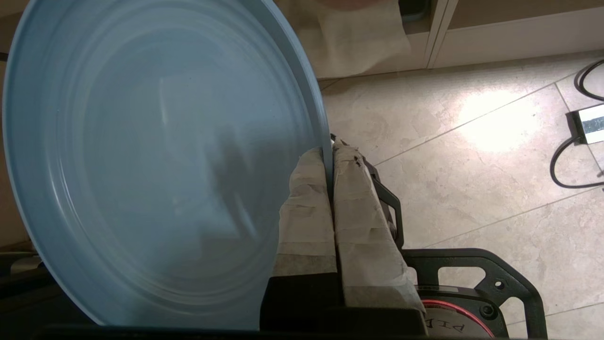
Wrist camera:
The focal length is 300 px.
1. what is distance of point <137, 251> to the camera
18.8 centimeters.
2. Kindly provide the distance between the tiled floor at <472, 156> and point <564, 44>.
36.9 centimeters.
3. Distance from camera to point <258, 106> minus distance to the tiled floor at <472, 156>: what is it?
-82.5 centimeters.
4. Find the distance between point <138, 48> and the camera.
15.5 centimeters.
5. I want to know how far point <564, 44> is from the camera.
75.5 centimeters.
